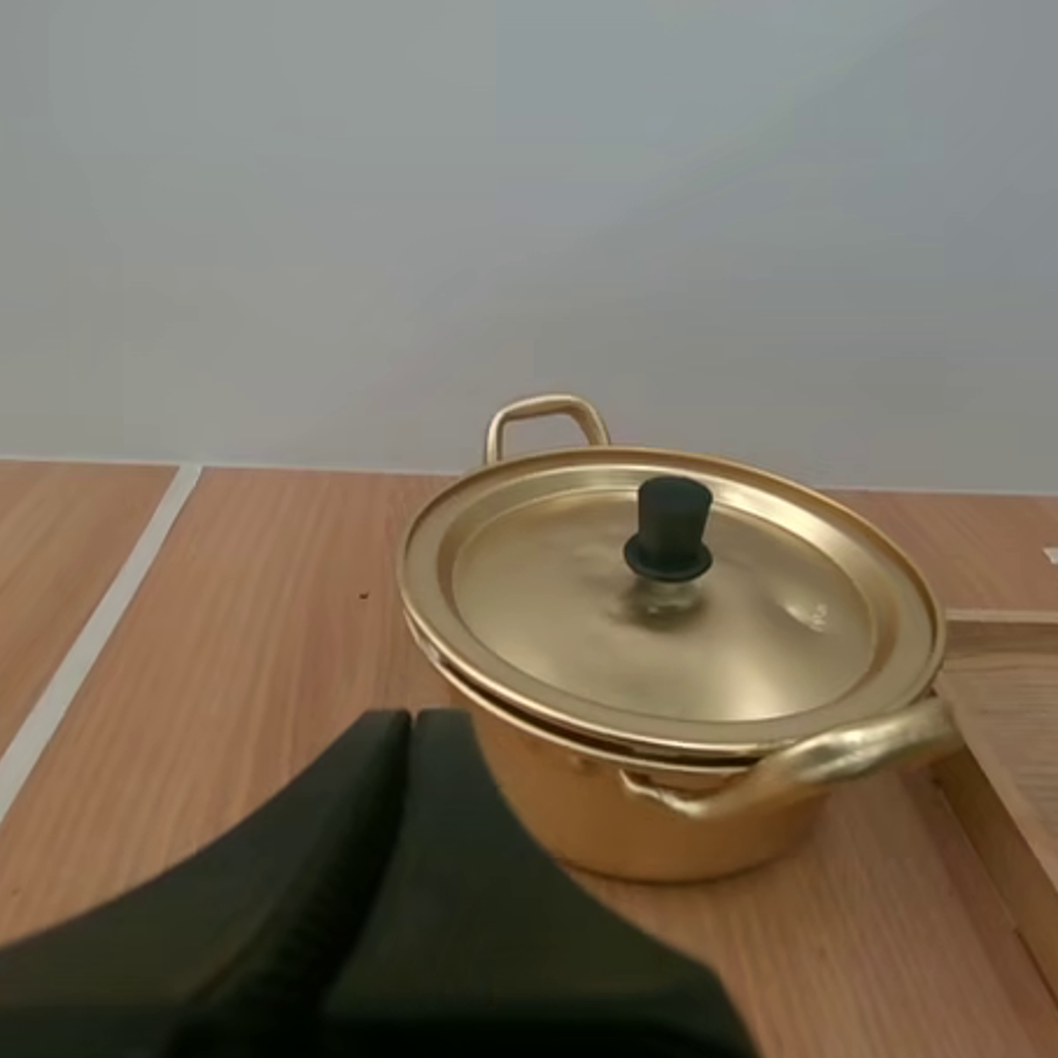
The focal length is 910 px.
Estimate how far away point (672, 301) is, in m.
0.453
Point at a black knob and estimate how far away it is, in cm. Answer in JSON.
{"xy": [665, 551], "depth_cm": 28.0}
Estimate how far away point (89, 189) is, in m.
0.420
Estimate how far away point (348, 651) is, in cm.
36.5
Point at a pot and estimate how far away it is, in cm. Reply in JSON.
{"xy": [686, 644], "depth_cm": 25.8}
